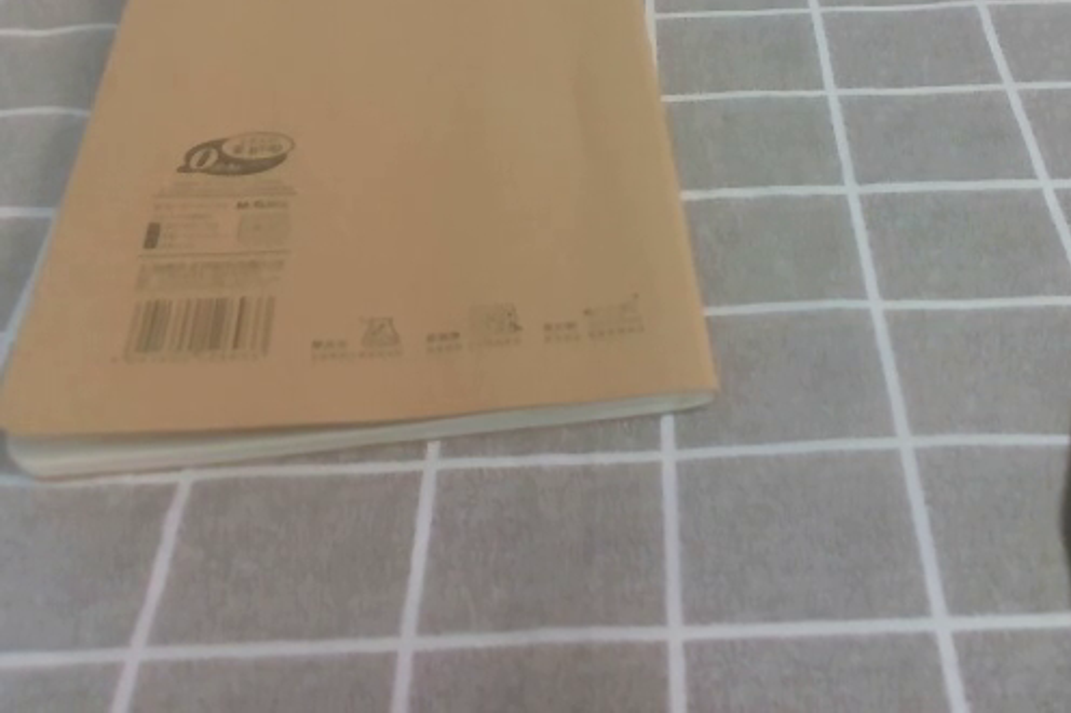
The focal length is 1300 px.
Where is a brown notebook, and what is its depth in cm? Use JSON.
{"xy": [391, 154], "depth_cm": 34.1}
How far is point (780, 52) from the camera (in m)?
0.383
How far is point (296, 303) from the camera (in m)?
0.303
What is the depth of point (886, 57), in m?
0.379
